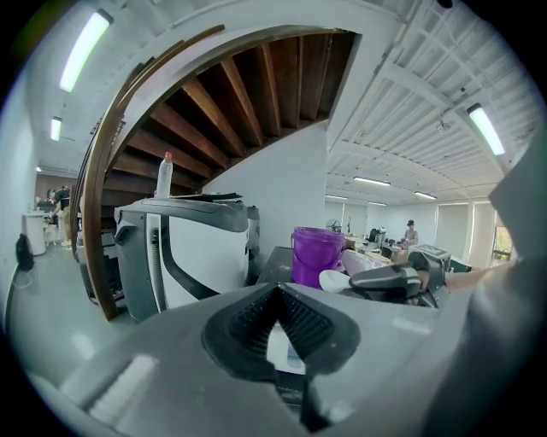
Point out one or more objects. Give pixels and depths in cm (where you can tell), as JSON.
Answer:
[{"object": "drawer", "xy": [281, 352]}, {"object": "bottle", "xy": [164, 175], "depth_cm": 48.5}]

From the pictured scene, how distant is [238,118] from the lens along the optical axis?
3.289ft

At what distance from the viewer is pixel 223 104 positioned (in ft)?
2.674

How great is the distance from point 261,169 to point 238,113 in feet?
2.464

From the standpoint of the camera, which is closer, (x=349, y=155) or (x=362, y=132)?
(x=362, y=132)

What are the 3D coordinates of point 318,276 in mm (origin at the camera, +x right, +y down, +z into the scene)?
(125, 161, 339)

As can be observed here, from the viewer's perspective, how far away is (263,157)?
1.594 meters

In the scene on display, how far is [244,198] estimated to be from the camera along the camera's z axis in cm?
166.1

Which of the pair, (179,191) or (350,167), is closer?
(179,191)

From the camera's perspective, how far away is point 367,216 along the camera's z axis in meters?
4.173

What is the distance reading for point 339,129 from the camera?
1484 mm

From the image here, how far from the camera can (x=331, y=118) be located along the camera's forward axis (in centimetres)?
133.6

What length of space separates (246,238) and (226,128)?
1.103 m

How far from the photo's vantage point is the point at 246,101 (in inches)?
33.68

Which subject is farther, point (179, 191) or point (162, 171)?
point (179, 191)

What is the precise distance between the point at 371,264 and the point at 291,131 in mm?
1753

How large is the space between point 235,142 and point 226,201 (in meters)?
1.029

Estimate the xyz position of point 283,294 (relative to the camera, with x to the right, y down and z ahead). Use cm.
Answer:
(0.7, 6.1, 9.6)
